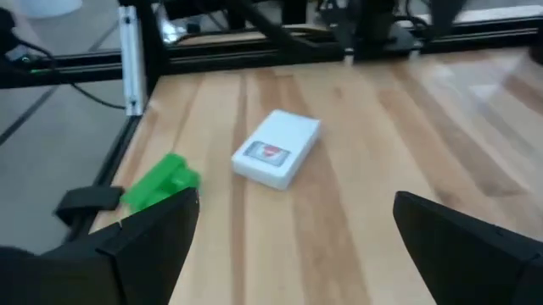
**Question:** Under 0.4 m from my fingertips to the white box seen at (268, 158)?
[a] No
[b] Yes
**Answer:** b

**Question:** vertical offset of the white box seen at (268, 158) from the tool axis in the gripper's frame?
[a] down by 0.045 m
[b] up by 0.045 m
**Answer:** a

